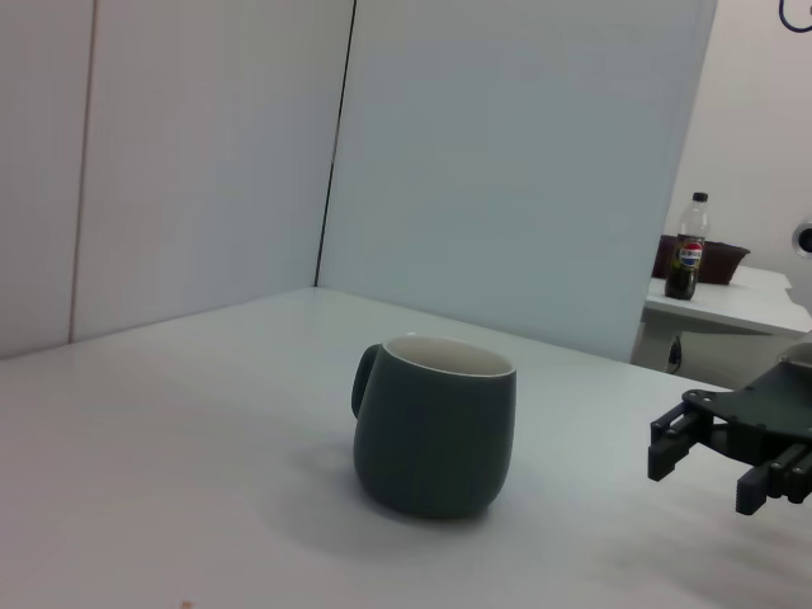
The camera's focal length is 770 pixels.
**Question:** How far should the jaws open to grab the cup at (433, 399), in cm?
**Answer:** 9.1 centimetres

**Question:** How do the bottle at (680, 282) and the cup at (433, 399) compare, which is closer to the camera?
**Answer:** the cup

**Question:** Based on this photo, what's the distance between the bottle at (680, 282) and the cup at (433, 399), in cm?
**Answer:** 139.9 centimetres

